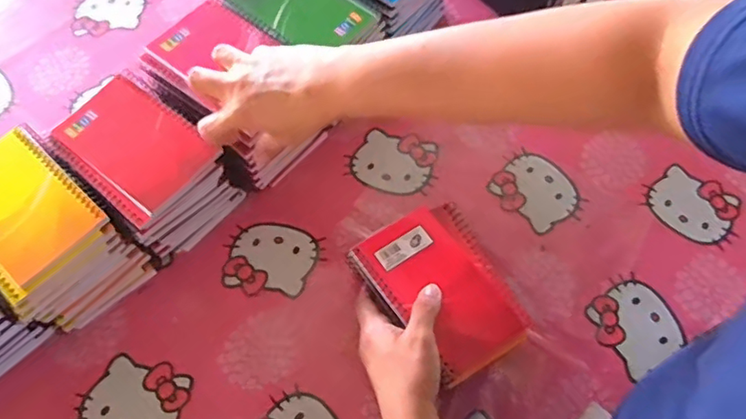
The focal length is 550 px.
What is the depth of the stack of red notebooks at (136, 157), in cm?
50.8
